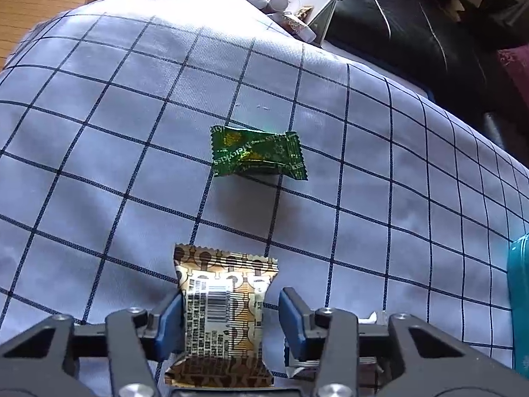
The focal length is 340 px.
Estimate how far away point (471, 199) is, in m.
0.253
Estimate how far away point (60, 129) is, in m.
0.179
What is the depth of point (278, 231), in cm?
19.4
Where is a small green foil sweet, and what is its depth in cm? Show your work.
Location: (237, 151)
Edges: (212, 150), (302, 154)
Apparent span = √((302 - 212)² + (154 - 150)²) = 90 px
Real span ≈ 5.6 cm
Distance = focal length · real span / apparent span = 340 · 5.6 / 90 = 21.2 cm
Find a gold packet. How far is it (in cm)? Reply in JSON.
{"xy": [222, 287], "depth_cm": 13.6}
